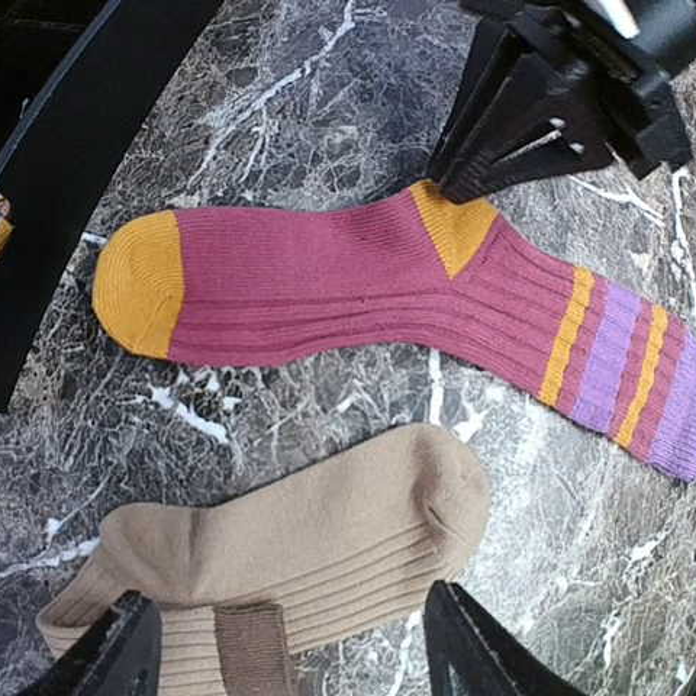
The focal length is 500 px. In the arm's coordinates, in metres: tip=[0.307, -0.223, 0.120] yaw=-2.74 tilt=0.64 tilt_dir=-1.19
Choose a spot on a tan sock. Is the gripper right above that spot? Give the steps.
Tan sock: at (341, 544)
Where the gripper would land: (288, 539)
Offset right in the picture ≈ 0.022 m
Offset up in the picture ≈ -0.003 m
Picture right, in the arm's axes = (cos(yaw), sin(yaw)) = (cos(-2.74), sin(-2.74)) = (-0.920, -0.391)
Picture up, in the arm's axes = (-sin(yaw), cos(yaw)) = (0.391, -0.920)
Move = offset right × picture right + offset up × picture up = 0.022 × (-0.920, -0.391) + (-0.003) × (0.391, -0.920) = (-0.021, -0.006) m
Goal = tip + move = (0.307, -0.223) + (-0.021, -0.006) = (0.286, -0.229) m
Distance to move = √((-0.021)² + (-0.006)²) = 0.022 m
Lined up (within 0.02 m)? 0.022 ≥ 0.02, so no
